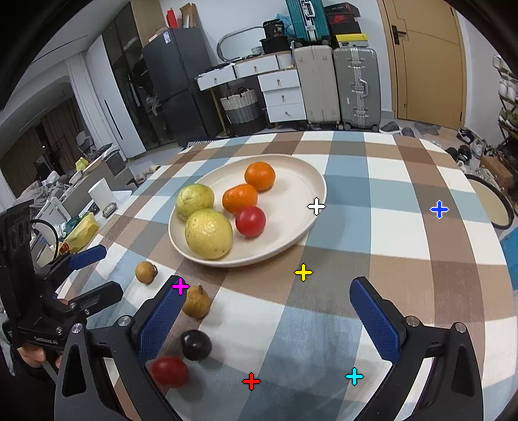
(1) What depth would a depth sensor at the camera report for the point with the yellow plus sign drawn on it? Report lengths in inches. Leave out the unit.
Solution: 7.1
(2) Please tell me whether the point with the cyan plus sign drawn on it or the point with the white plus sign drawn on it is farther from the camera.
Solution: point with the white plus sign drawn on it
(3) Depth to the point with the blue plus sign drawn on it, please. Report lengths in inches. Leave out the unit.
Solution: 7.3
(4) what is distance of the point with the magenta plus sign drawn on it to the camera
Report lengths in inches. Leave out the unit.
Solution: 4.0
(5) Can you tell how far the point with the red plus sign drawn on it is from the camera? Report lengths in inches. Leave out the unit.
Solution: 4.7
